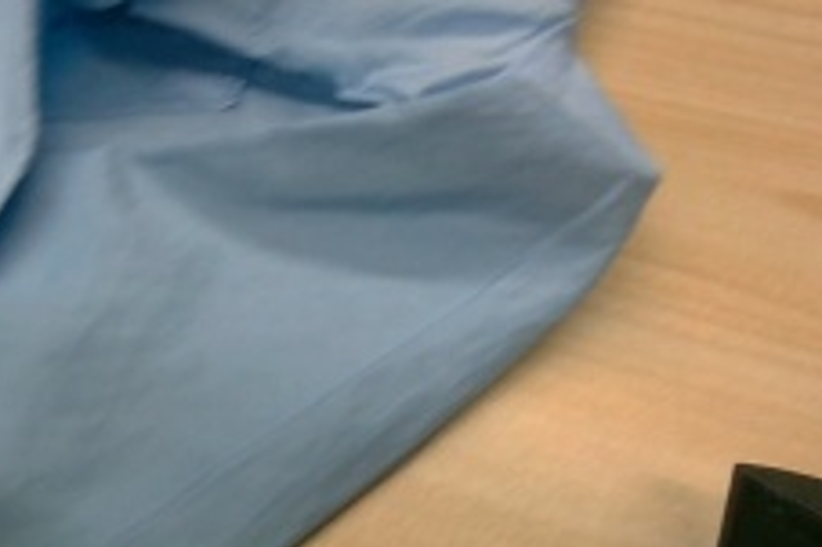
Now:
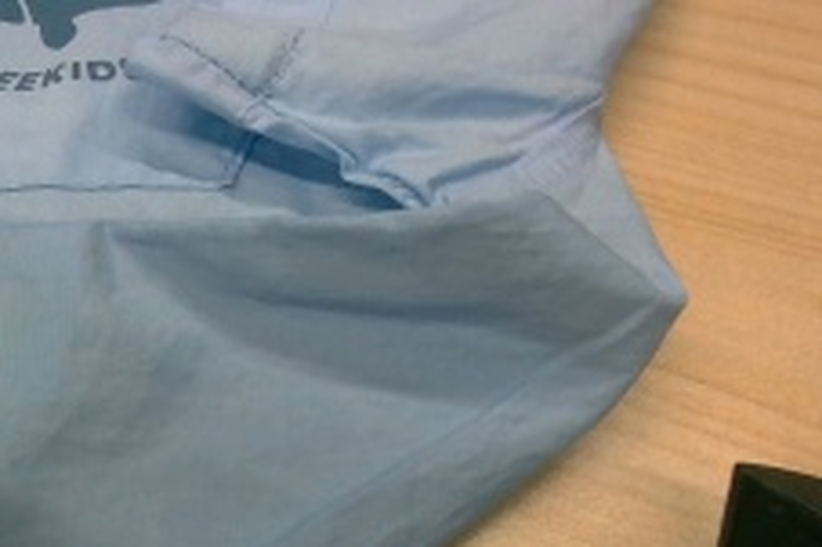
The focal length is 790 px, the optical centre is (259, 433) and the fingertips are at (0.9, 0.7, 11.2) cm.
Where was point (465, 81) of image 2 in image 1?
[449, 2]
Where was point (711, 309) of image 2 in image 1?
[681, 206]
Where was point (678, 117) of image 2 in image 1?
[643, 39]
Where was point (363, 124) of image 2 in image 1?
[357, 45]
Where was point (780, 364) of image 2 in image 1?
[745, 250]
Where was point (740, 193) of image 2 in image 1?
[703, 104]
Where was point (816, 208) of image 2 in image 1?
[773, 113]
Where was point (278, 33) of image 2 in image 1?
out of view
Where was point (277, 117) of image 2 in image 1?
[274, 43]
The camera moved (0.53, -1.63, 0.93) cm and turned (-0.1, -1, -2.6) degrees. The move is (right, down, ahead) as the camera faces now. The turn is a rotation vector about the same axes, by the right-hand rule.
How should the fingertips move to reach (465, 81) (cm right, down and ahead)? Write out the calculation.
Same point in image 1: (449, 2)
Lens distortion: small
Without the rotation = (449, 2) rotated by (0.1, 1, 2.6) degrees = (483, 8)
Parallax in y = 8 − 81 = -73 px
Pixels from centre = 8 − 433 = -425 px
Depth = (focal length × move down − pixels from centre × move ahead) / parallax = (790 × (-1.63) − (-425) × 0.93) / (-73) = (-1287.7 − (-395.25)) / (-73) = -892.45 / (-73) = 12.2 cm
Right of the camera = (x − centre x) × depth / focal length = (465 − 259) × 12.2 / 790 = 3.2 cm
Down from the camera = (y − centre y) × depth / focal length = (81 − 433) × 12.2 / 790 = -5.4 cm
From the fingertips = (right, down, depth) − fingertips = (3.2, -5.4, 12.2) − (0.9, 0.7, 11.2) = (2.3, -6.1, 1.0) cm
Would closing now pinch that exact spot? no
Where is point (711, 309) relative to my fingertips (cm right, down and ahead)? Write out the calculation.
Same point in image 1: (681, 206)
Lens distortion: small
Without the rotation = (681, 206) rotated by (0.1, 1, 2.6) degrees = (709, 222)
Parallax in y = 222 − 309 = -87 px
Pixels from centre = 222 − 433 = -211 px
Depth = (focal length × move down − pixels from centre × move ahead) / parallax = (790 × (-1.63) − (-211) × 0.93) / (-87) = (-1287.7 − (-196.23)) / (-87) = -1091.47 / (-87) = 12.5 cm
Right of the camera = (x − centre x) × depth / focal length = (711 − 259) × 12.5 / 790 = 7.2 cm
Down from the camera = (y − centre y) × depth / focal length = (309 − 433) × 12.5 / 790 = -2.0 cm
From the fingertips = (right, down, depth) − fingertips = (7.2, -2.0, 12.5) − (0.9, 0.7, 11.2) = (6.3, -2.7, 1.3) cm
Would closing now pinch that exact spot? no
